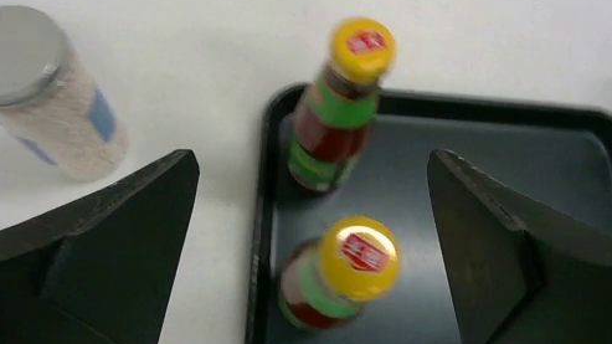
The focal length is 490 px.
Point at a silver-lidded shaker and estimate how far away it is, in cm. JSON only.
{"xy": [44, 95], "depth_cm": 26.2}
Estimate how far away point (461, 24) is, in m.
0.500
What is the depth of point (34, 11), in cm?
26.8
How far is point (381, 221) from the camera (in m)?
0.398
